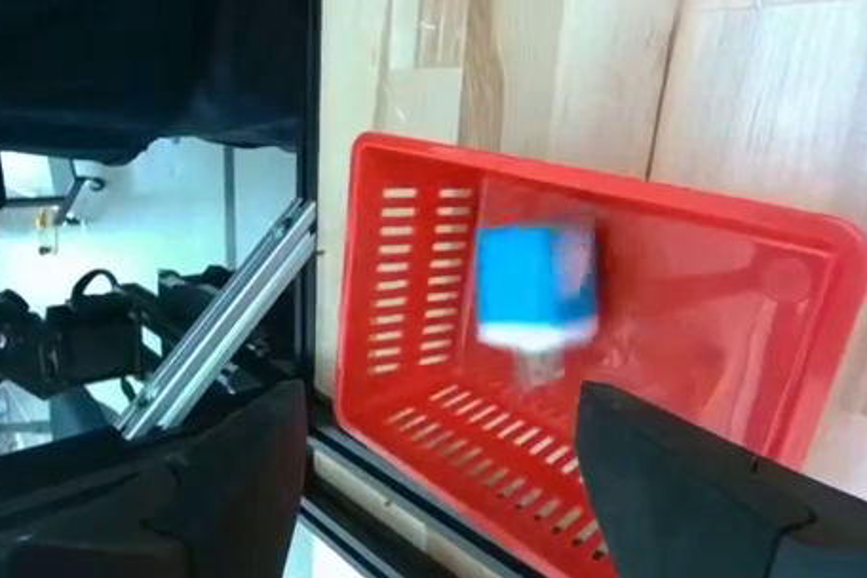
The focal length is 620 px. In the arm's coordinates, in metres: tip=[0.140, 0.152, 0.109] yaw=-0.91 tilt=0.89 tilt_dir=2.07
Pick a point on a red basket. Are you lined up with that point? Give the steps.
Red basket: at (736, 274)
Going straight down, the gripper lands at: (738, 315)
Offset right in the image ≈ -0.002 m
Offset up in the image ≈ 0.012 m
Image right, in the arm's axes = (cos(yaw), sin(yaw)) = (cos(-0.91), sin(-0.91)) = (0.614, -0.790)
Image up, in the arm's axes = (-sin(yaw), cos(yaw)) = (0.790, 0.614)
Move = offset right × image right + offset up × image up = -0.002 × (0.614, -0.790) + 0.012 × (0.790, 0.614) = (0.008, 0.009) m
Target = tip + move = (0.140, 0.152) + (0.008, 0.009) = (0.148, 0.161) m
Distance to move = √(0.008² + 0.009²) = 0.012 m
Lined up (within 0.02 m)? 0.012 < 0.02, so yes
